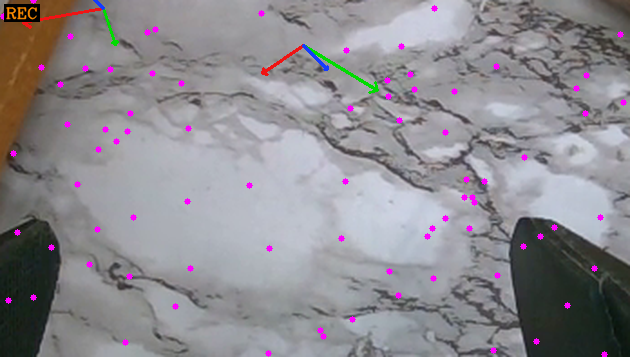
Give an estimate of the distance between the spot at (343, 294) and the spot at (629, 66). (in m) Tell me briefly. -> Approximately 0.102 metres.
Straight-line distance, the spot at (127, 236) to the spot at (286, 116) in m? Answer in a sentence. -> That's roughly 0.056 metres.
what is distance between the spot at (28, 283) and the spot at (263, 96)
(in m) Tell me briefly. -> roughly 0.111 metres
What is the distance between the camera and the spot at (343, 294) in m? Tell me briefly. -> Roughly 0.199 metres.
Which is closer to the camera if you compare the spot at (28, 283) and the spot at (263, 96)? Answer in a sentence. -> The spot at (28, 283) is nearer the lens.
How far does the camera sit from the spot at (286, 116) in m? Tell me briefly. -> 0.227 metres or so.
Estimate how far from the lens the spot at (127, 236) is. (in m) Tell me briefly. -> Depth: 0.218 metres.
